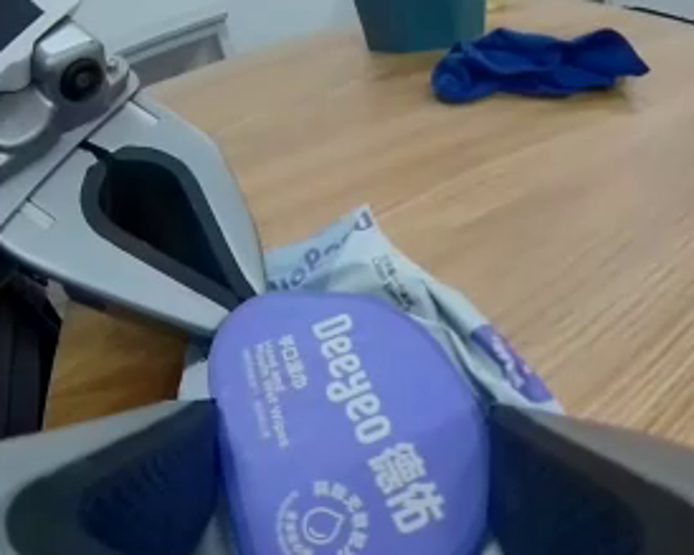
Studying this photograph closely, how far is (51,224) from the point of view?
0.114 m

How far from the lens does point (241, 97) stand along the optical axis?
1.312 feet

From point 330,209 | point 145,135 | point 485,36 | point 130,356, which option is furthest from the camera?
point 485,36

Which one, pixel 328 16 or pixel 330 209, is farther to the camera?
pixel 328 16

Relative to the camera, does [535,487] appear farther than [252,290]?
No

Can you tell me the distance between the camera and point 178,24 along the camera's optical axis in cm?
135.1

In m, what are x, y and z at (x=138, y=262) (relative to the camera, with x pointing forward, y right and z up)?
(0.130, -0.076, 0.004)

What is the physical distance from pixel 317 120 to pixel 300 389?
0.260 m

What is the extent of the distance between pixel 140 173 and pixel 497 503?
0.570 ft

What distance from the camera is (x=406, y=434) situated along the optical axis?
98 millimetres

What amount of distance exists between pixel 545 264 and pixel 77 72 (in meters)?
0.203

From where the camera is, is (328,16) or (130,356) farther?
(328,16)

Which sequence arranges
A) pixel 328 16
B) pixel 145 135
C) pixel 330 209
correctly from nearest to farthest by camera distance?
pixel 145 135
pixel 330 209
pixel 328 16

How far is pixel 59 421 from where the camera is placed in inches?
6.03

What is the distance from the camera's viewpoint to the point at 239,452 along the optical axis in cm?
12.1

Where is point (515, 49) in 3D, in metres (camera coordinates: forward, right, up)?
(0.261, 0.140, 0.185)

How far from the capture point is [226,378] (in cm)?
13.3

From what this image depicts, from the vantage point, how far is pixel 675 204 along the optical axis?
0.163 meters

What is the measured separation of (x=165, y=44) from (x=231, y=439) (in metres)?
1.667

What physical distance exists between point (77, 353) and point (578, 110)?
36.4 centimetres

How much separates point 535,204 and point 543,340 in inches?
3.33

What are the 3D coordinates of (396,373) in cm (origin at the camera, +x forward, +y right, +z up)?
(11.1, 1.4, -2.8)

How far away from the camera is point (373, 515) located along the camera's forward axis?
87mm
